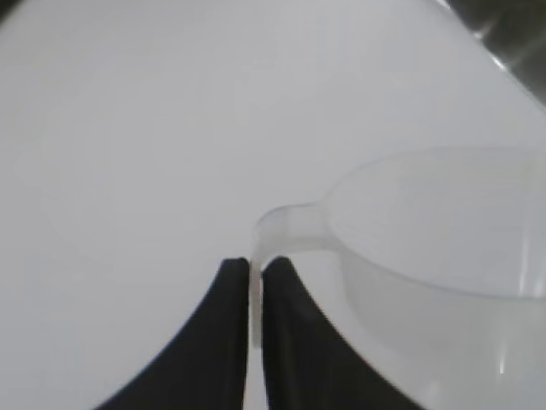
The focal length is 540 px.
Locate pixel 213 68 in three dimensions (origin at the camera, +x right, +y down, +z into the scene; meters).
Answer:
(-0.066, -0.152, 0.592)

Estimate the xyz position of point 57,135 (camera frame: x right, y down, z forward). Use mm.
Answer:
(-237, -76, 585)

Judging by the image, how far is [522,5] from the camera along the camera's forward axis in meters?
0.218

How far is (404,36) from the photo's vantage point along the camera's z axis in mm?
561

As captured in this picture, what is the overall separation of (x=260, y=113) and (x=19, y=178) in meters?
0.264

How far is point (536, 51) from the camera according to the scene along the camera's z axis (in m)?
0.220

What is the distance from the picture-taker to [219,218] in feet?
1.651

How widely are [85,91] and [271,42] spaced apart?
0.221 m

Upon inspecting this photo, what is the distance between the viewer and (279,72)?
572mm

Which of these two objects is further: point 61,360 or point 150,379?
point 61,360

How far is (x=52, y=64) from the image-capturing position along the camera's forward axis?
64.0 centimetres

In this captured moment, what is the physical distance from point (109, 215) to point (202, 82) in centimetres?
17.8

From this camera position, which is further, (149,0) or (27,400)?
(149,0)

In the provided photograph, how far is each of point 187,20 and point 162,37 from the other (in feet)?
0.121

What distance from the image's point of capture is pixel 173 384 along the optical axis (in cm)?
7.4

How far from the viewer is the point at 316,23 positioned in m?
0.593

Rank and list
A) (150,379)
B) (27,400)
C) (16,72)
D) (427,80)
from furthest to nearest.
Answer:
(16,72) → (427,80) → (27,400) → (150,379)

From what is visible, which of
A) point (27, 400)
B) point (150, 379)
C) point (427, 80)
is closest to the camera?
point (150, 379)

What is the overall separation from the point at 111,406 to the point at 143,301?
42.5cm

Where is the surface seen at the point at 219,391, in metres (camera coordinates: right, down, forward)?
(-0.007, 0.024, 0.072)

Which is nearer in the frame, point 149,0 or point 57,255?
point 57,255

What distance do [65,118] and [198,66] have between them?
0.160m

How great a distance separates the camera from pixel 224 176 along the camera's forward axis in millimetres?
524
